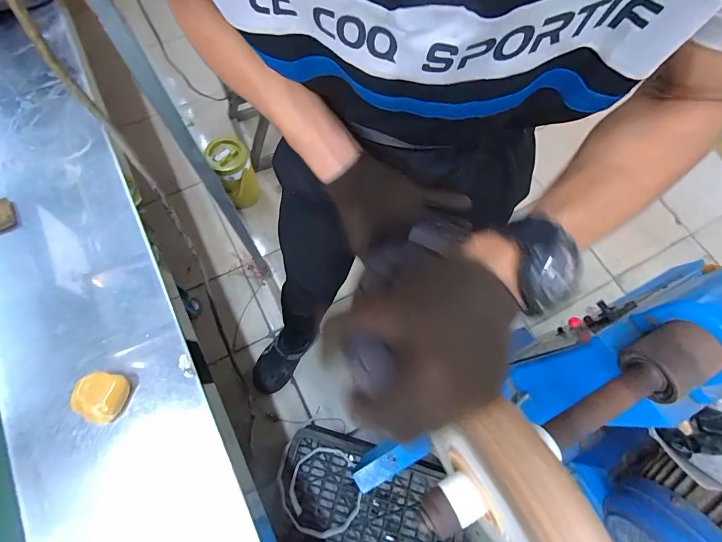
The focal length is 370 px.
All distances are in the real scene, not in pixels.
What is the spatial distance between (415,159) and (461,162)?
2.07 inches

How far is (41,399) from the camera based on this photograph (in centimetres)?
45.7

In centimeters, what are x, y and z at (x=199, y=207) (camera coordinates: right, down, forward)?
(-60.7, -23.7, 139.5)

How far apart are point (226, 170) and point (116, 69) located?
0.64 m

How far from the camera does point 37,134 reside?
0.62m

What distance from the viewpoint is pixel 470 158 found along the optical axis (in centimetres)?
41.4

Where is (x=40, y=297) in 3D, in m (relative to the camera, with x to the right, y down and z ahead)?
(-0.458, 0.038, 0.531)

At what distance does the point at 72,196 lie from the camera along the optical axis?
58.9 cm

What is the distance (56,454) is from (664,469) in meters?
0.89

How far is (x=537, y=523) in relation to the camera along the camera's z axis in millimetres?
297

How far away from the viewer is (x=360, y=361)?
0.746ft

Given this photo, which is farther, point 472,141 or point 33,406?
point 33,406

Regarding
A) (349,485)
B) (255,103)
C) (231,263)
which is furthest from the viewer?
(231,263)

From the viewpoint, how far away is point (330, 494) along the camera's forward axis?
920 mm

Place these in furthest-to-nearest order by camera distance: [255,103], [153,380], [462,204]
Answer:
[153,380], [462,204], [255,103]

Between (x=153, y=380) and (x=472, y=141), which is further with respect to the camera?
(x=153, y=380)

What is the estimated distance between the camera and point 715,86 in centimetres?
24.6

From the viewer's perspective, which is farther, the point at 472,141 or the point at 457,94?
the point at 472,141

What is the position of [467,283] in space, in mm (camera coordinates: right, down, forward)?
(64, 8, 223)

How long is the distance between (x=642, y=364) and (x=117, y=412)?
2.130 ft

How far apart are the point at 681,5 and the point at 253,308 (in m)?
1.25

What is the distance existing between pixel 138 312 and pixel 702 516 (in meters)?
0.87

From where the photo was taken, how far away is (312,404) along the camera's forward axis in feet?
3.86
